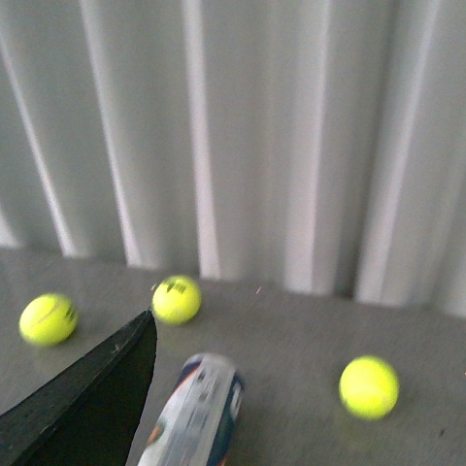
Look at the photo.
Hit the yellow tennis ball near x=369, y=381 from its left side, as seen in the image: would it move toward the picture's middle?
no
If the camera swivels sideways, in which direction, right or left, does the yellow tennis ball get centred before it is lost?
right
